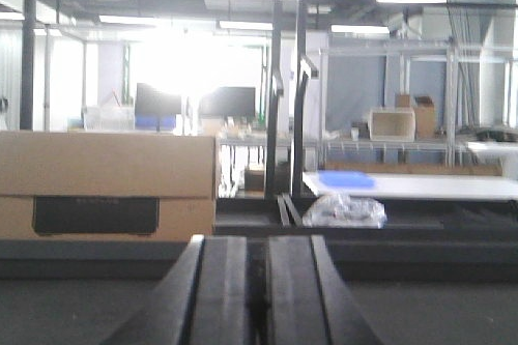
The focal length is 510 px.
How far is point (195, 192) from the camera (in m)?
1.09
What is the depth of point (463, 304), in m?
0.95
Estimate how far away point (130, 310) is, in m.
0.89
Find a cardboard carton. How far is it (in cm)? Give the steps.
Location: (95, 198)
Endpoints: (96, 238), (97, 133)
Span in pixels = sqrt((97 - 96)**2 + (238 - 133)**2) = 105 px
Real span ~ 22.7 cm
Depth = focal length * real span / span in pixels = 510 * 22.7 / 105 = 110.3 cm
